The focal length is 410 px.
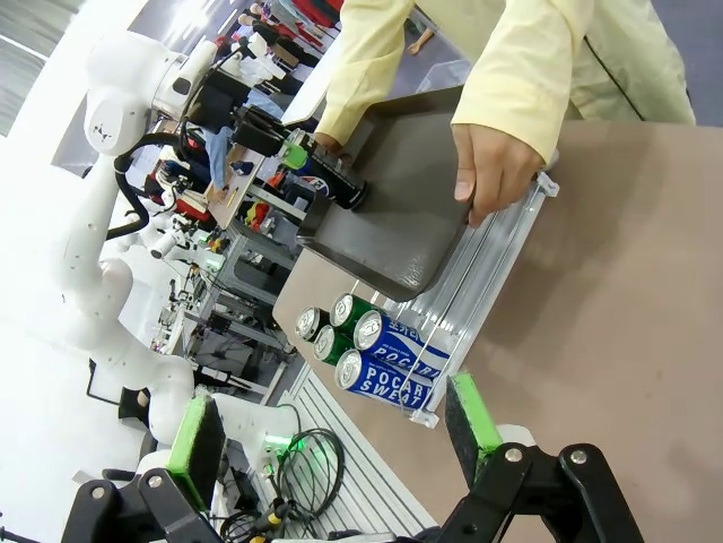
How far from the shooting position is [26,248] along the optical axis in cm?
293.9

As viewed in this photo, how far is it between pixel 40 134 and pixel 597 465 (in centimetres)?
471.7

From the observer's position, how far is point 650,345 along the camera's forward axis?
34.5 centimetres

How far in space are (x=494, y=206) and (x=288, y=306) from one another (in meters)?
0.782

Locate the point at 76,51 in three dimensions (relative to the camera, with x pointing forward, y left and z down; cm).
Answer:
(305.0, 298.6, -239.5)

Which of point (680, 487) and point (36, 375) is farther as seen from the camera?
point (36, 375)

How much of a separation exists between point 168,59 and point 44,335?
365.2 cm

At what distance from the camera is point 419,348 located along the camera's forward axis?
518 millimetres

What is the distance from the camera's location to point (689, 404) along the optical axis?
0.937 ft

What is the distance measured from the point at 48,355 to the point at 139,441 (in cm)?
114.7

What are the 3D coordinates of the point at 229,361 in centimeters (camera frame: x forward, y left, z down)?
(344.7, 115.9, 71.4)

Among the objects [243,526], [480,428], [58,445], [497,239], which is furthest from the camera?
[58,445]

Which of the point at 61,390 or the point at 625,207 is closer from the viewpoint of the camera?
the point at 625,207

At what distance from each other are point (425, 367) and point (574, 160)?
0.362 metres

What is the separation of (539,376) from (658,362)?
0.145 m

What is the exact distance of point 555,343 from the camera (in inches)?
17.37

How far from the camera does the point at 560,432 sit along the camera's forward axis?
1.271 feet

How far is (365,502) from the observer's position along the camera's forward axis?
762mm

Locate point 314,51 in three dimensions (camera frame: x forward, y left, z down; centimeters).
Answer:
(481.1, 61.5, -301.5)

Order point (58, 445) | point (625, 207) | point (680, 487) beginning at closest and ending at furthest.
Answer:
point (680, 487) < point (625, 207) < point (58, 445)

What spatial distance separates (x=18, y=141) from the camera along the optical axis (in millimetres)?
2898

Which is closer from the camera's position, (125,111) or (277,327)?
(125,111)

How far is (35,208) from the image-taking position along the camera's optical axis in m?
3.045
